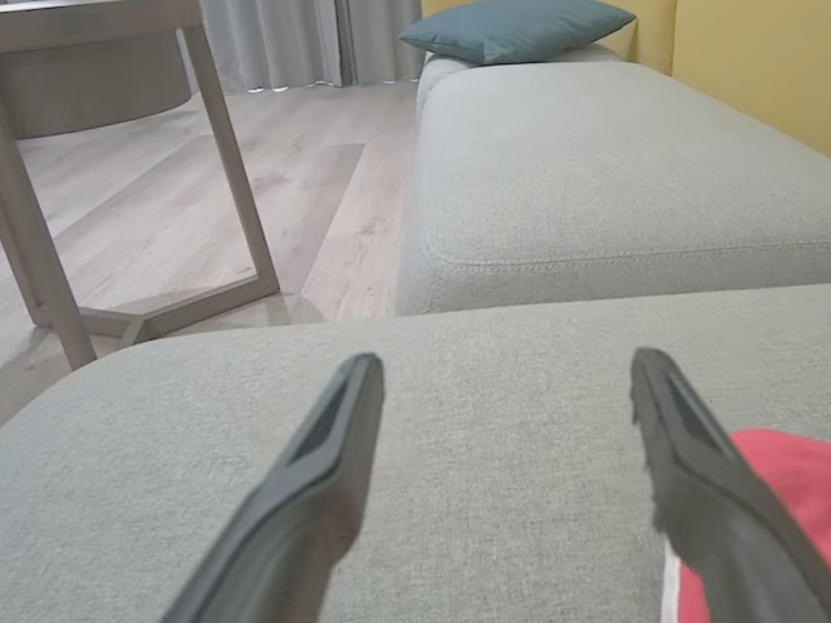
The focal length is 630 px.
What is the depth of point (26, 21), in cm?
72.8
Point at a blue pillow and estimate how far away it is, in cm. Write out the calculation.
Position in the image: (523, 26)
Edge pixels: (418, 48), (618, 8)
Span in the image = √((618 - 418)² + (48 - 8)²) = 204 px
Real span ≈ 56.1 cm
Depth = focal length × real span / span in the image = 630 × 56.1 / 204 = 173.2 cm
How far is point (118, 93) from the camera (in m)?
0.851
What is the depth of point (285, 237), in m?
1.578
